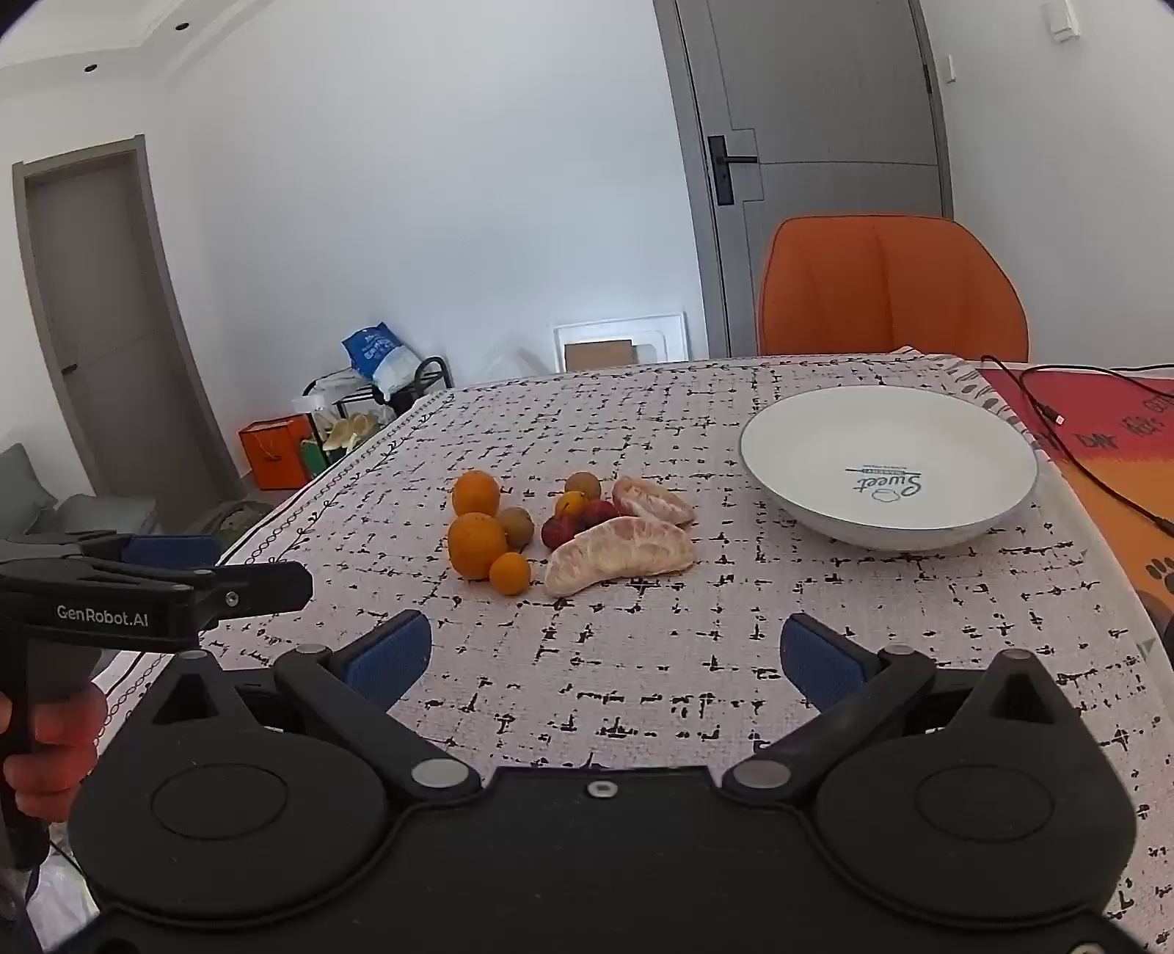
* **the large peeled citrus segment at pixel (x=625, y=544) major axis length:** 8 centimetres.
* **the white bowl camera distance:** 36 centimetres.
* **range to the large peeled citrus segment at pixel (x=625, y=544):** 32 centimetres.
